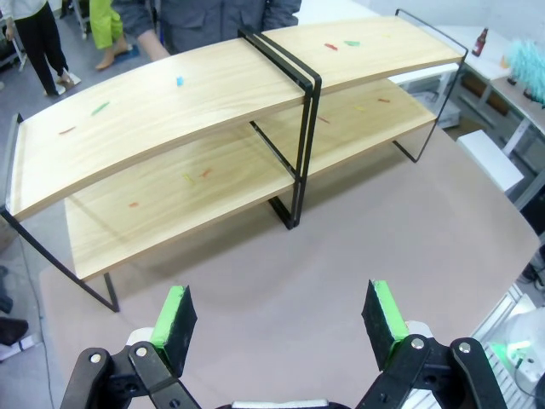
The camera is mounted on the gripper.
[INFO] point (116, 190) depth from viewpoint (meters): 0.52
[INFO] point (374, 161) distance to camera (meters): 0.77
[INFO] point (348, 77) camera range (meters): 0.40
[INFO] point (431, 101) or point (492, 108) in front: point (431, 101)
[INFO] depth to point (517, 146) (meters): 1.98
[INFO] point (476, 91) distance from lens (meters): 2.33
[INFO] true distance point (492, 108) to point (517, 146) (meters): 0.53
